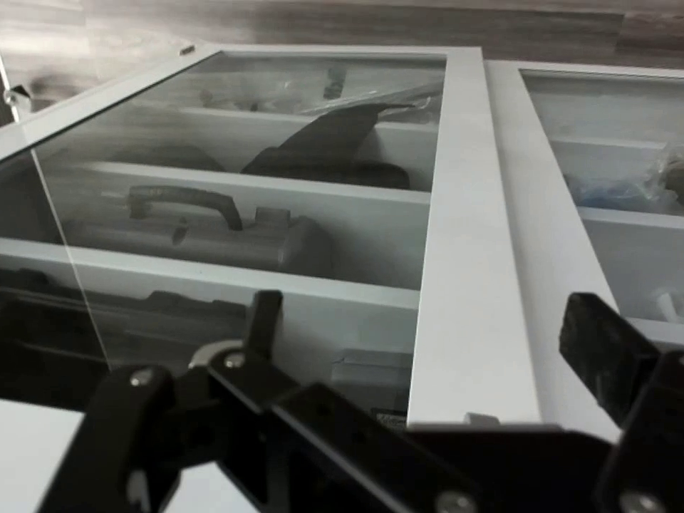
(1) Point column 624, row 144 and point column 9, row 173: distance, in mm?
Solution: 861 millimetres
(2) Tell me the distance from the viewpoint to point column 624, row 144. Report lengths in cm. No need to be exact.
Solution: 81 centimetres
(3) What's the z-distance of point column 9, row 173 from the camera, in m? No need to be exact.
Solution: 0.63 metres
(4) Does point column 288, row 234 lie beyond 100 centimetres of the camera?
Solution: no
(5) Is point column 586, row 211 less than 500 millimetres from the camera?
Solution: no
